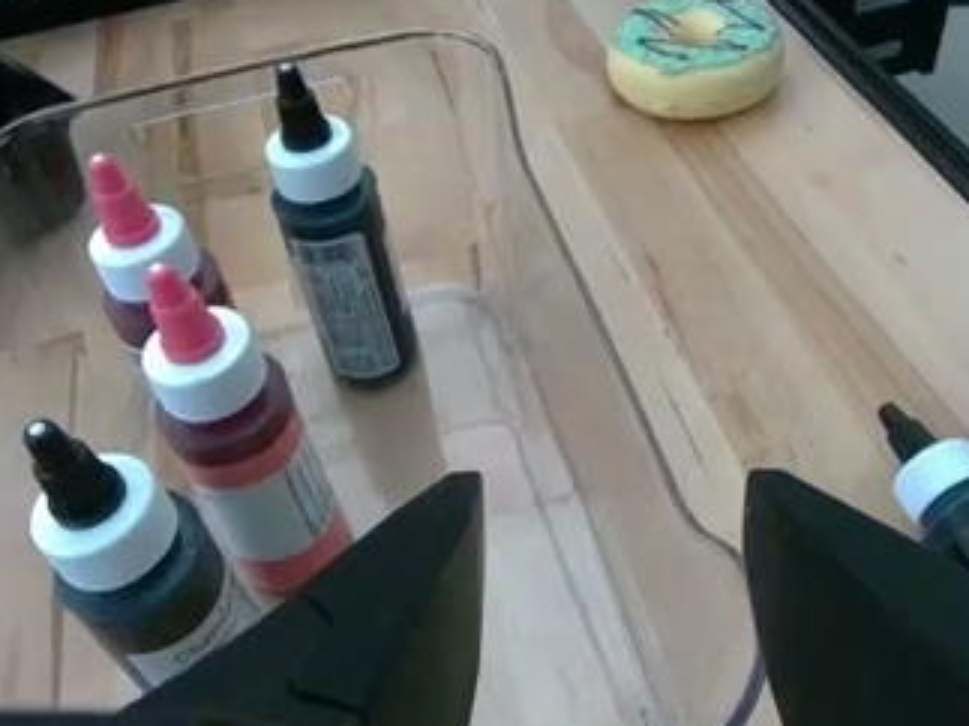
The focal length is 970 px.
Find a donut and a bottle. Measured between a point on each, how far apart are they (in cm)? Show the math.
Donut: pixel (694, 61), depth: about 43.7 cm
Bottle: pixel (328, 208), depth: about 29.9 cm
Difference in the image plane: about 16.0 cm
Depth difference = 43.7 - 29.9 = 13.8 cm
Total distance = sqrt(difference in the image plane^2 + depth difference^2) = sqrt(16.0^2 + 13.8^2) = 21.1 cm
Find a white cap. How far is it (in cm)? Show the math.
Pixel: (100, 556)
Edges: (51, 566), (160, 486)
Apparent size = sqrt((160 - 51)^2 + (566 - 486)^2) = 135 px
Physical size: about 2.7 cm
Depth = focal length * physical size / apparent size = 970 * 2.7 / 135 = 19.4 cm
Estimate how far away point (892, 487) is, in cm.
30.8
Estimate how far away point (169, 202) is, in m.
0.447
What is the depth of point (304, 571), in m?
0.294
